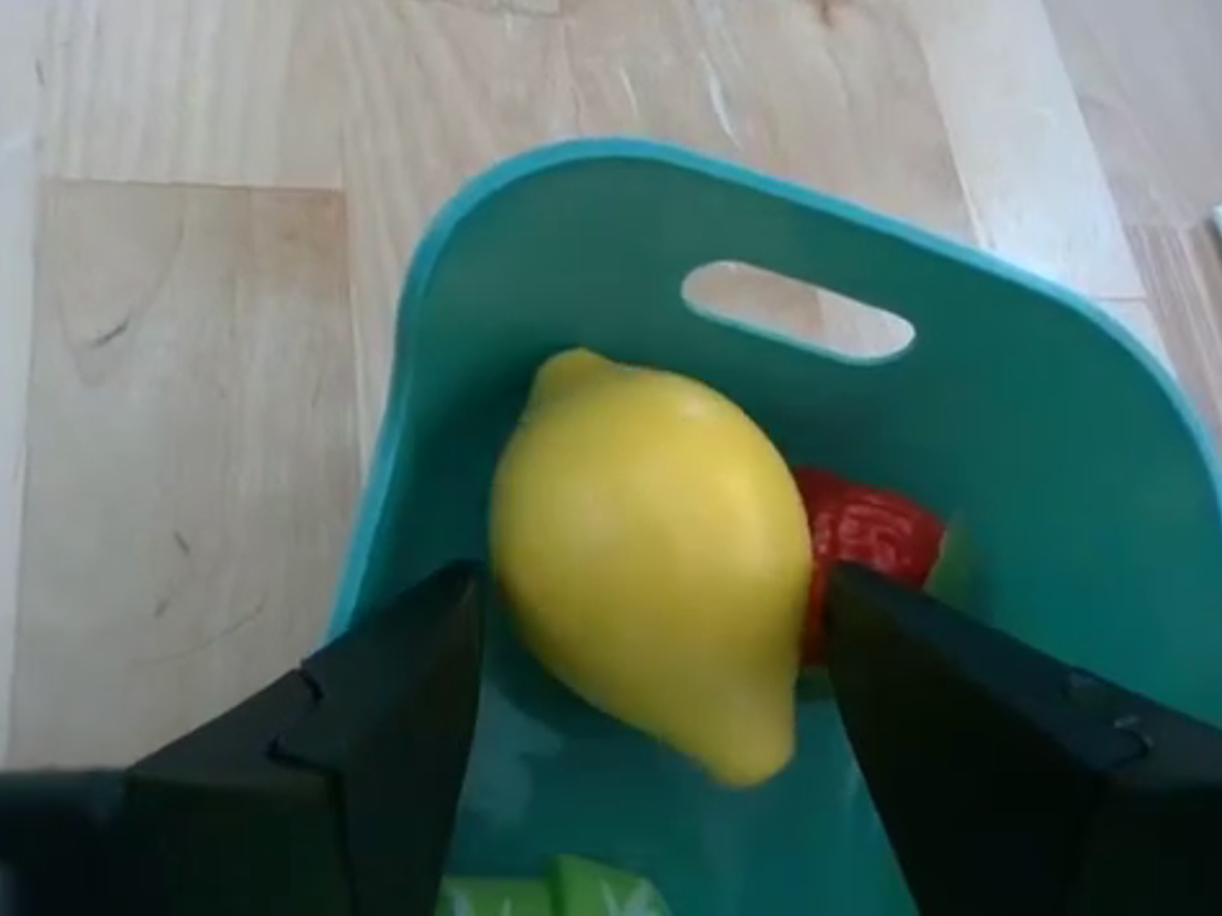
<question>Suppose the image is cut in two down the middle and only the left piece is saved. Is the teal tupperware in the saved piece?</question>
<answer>no</answer>
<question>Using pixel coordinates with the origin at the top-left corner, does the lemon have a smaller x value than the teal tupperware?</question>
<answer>yes</answer>
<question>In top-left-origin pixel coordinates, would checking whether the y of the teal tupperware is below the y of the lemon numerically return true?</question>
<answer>yes</answer>
